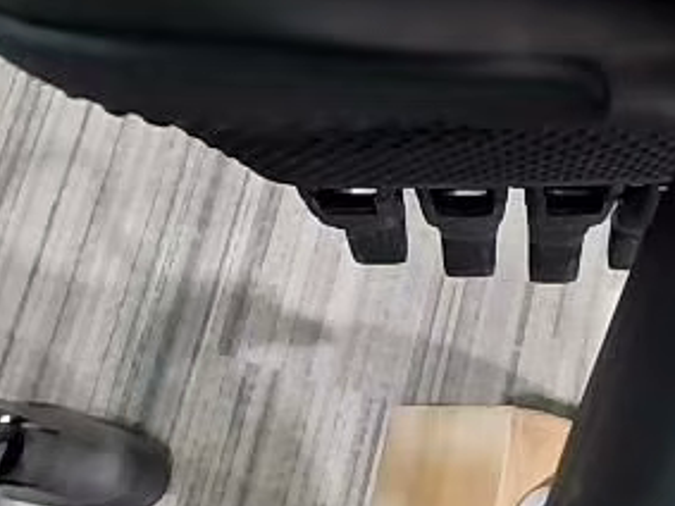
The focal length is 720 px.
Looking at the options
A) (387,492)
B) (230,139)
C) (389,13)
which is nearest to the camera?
(389,13)

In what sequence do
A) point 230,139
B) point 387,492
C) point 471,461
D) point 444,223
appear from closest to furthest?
point 230,139
point 444,223
point 471,461
point 387,492

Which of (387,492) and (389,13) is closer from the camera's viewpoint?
(389,13)

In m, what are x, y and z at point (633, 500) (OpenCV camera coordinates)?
(0.026, 0.023, 0.060)

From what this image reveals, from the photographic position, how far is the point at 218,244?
0.611m

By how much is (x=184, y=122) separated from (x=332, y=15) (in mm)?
27

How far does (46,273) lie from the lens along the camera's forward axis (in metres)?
0.568

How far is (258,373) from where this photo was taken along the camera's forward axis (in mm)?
605

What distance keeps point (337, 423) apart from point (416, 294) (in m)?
0.137

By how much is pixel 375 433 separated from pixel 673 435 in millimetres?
594

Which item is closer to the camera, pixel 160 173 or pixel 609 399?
pixel 609 399

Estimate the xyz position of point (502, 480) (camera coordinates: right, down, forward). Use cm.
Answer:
(11.0, 15.7, 47.8)

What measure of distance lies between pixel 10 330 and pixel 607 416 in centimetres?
54.7

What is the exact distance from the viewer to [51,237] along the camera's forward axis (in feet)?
1.882

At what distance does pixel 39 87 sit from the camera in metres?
0.587

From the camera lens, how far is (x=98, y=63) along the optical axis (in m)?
0.067

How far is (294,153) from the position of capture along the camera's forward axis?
0.100m

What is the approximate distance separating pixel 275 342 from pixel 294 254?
75 millimetres

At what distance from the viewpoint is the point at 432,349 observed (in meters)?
0.665

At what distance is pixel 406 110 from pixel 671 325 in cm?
3.1

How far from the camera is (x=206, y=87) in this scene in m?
0.068

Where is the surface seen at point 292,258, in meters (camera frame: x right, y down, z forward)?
(-0.035, 0.006, 0.631)

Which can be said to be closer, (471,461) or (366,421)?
(471,461)
